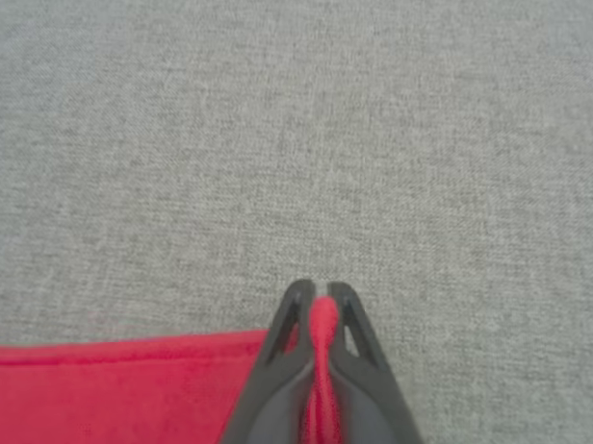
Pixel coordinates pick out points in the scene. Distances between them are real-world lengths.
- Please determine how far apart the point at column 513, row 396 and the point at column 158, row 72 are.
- Around 0.145 m, point to point.
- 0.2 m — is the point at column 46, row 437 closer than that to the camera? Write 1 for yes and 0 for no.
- 1
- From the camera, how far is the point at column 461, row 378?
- Depth: 0.110 m.
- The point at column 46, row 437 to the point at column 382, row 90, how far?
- Around 0.135 m.
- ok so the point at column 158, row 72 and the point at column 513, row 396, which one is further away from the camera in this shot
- The point at column 158, row 72 is more distant.
